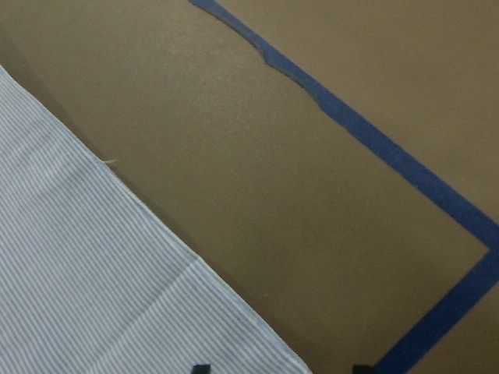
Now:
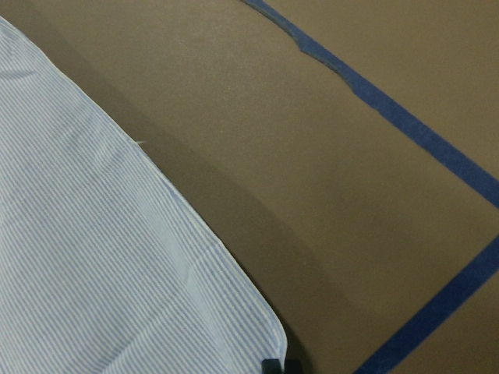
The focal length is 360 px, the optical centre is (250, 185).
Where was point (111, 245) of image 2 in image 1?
[59, 272]
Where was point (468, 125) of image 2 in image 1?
[440, 145]
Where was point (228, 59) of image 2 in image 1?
[190, 71]
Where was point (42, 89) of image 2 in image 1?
out of view
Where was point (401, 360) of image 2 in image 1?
out of view
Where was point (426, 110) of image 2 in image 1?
[396, 127]
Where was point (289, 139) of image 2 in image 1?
[252, 157]
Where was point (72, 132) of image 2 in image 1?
[23, 149]
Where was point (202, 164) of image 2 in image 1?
[159, 183]
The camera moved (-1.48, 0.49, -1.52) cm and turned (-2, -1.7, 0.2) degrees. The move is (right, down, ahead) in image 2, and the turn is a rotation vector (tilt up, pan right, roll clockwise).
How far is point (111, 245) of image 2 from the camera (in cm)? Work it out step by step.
Match in image 1: (59, 272)
Lens distortion: small
With the camera's turn undone = (59, 272) rotated by (2, 1.7, -0.2) degrees = (74, 258)
Shift in x = 74 - 111 = -37 px
Pixels from centre = 74 - 250 = -176 px
Depth = (focal length * move right - pixels from centre * move ahead) / shift = (360 * (-1.48) - (-176) * (-1.52)) / (-37) = (-532.8 - 267.52) / (-37) = -800.32 / (-37) = 21.6 cm
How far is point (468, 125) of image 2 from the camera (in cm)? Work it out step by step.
Match in image 1: (440, 145)
Lens distortion: small
With the camera's turn undone = (440, 145) rotated by (2, 1.7, -0.2) degrees = (455, 131)
Shift in x = 455 - 468 = -13 px
Pixels from centre = 455 - 250 = 205 px
Depth = (focal length * move right - pixels from centre * move ahead) / shift = (360 * (-1.48) - 205 * (-1.52)) / (-13) = (-532.8 - (-311.6)) / (-13) = -221.2 / (-13) = 17.0 cm
